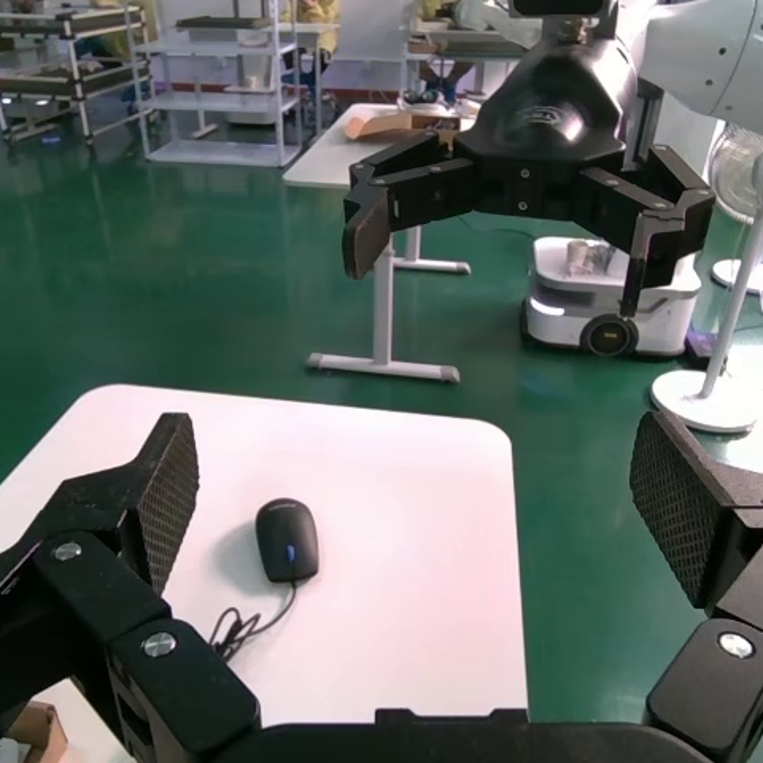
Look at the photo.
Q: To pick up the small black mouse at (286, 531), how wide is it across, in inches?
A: I'd put it at 2.1 inches.
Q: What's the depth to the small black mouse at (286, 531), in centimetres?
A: Around 62.5 centimetres.
